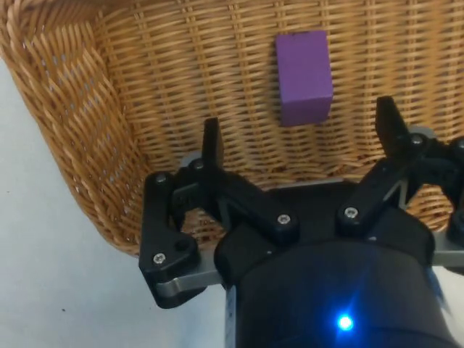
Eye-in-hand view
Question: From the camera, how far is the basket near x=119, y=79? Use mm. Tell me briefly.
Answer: Along the camera's viewing axis, the basket near x=119, y=79 is 284 millimeters out.

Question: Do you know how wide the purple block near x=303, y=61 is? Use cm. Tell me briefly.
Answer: The real width of the purple block near x=303, y=61 is roughly 2.9 centimeters.

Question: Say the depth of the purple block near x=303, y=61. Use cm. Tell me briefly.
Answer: In camera coordinates, the purple block near x=303, y=61 has a depth of 25.9 centimeters.

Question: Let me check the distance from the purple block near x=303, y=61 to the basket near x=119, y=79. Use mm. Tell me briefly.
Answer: The purple block near x=303, y=61 and the basket near x=119, y=79 sit about 116 millimeters from each other.

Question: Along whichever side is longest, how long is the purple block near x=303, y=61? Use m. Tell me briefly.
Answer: The maximum extent of the purple block near x=303, y=61 is roughly 0.056 meters.

